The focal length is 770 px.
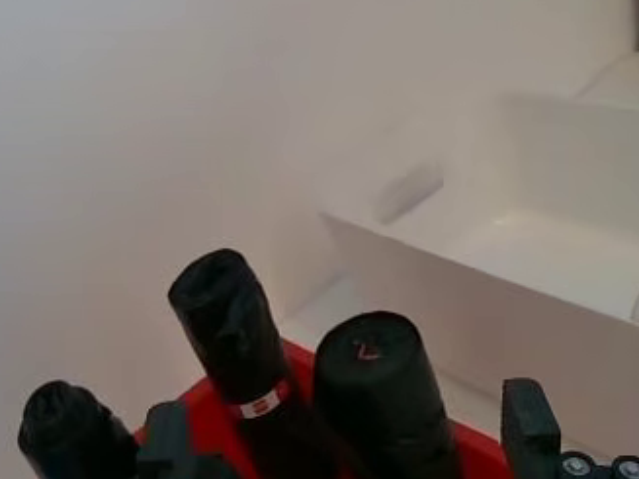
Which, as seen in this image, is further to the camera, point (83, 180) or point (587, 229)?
point (587, 229)

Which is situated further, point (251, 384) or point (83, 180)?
point (83, 180)

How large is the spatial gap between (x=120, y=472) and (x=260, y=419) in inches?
3.43

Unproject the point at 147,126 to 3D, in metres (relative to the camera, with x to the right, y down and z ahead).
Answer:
(-0.116, -0.077, 0.513)

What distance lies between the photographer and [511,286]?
39.7 cm

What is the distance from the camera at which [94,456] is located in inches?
13.31

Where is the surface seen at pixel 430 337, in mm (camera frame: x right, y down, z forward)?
(71, 62, 503)

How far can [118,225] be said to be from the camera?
1.694 feet

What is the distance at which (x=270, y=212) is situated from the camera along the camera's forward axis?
599mm

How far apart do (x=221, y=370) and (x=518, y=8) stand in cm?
52.1

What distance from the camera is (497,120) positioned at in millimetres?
607

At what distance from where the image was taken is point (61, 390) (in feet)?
1.136

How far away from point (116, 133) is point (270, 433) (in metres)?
0.217

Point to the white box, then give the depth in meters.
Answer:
(546, 339), 0.403 meters

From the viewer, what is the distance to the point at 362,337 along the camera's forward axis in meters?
0.316

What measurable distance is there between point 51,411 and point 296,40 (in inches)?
13.56

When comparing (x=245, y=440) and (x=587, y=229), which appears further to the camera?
(x=587, y=229)

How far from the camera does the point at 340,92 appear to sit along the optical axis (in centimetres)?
61.8
